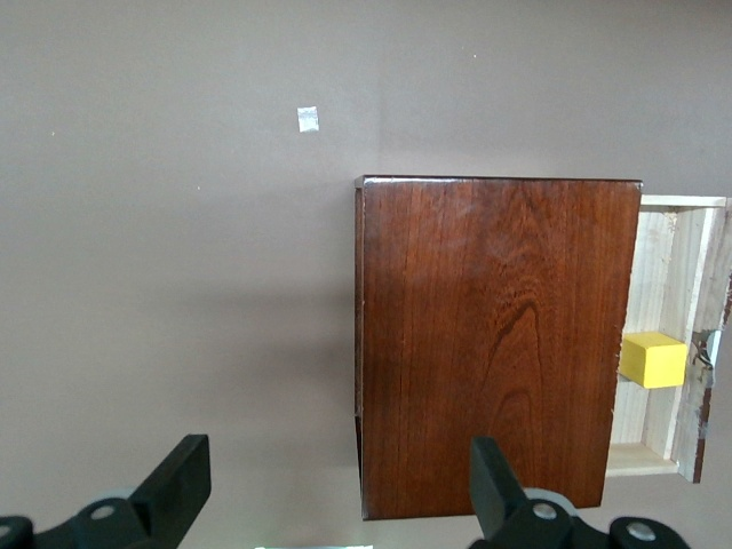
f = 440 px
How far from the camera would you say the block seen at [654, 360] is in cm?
49.1 centimetres.
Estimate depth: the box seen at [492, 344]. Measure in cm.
42.2 centimetres.
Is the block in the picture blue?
No, it's yellow.
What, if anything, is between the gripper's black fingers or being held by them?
The gripper isn't holding anything.
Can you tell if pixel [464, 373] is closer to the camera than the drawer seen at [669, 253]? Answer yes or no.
Yes.
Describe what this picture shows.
A dark brown wooden cabinet sits on a plain grey surface with its pale wooden drawer pulled open and a yellow block inside, while two black gripper fingers show at the bottom edge.
